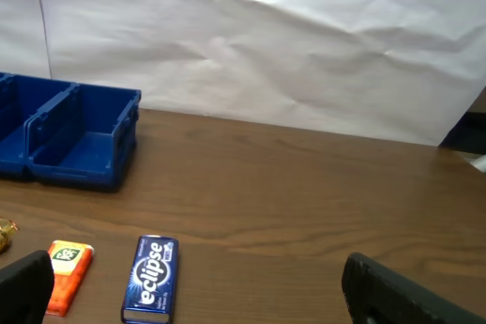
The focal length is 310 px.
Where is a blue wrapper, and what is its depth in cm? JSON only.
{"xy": [146, 310], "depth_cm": 23.0}
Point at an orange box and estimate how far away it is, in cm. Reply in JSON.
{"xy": [75, 254], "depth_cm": 26.8}
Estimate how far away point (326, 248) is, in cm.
34.4
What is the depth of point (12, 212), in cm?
32.8
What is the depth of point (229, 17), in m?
0.511
